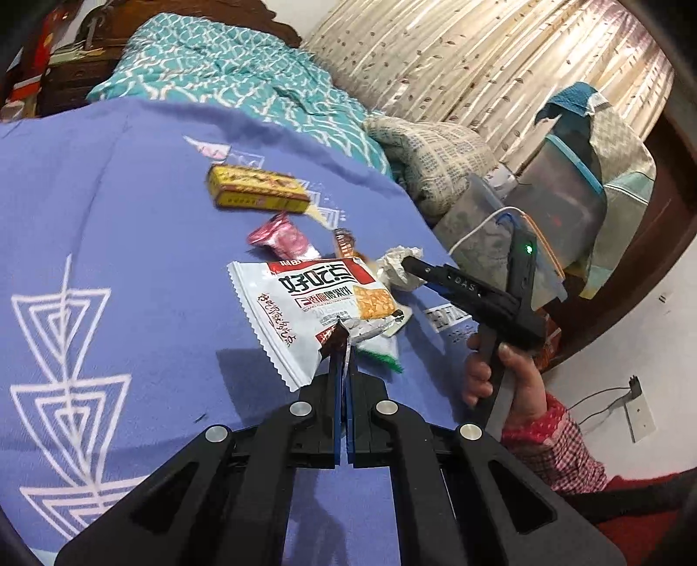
Distance of the surface at (205,360) from the lens in millimeters?
=> 155 mm.
Is the surface at (278,91) further back in the scene than the surface at (468,239)?
=> Yes.
is the surface at (158,219) further away than 500 mm from cam
=> No.
What's the depth to the surface at (262,188) in millimeters?
=> 278 mm.
Say the depth of the surface at (116,263). (Unit: millimeters)
=> 147 mm.
Range to the surface at (256,101) in millimeters?
=> 632 mm.
How far off is the surface at (116,263) from the surface at (262,188) in millimeters?
=> 182 mm.
What is the true 3D distance from the surface at (158,219) to the surface at (256,101) in millimeters?
=> 682 mm.
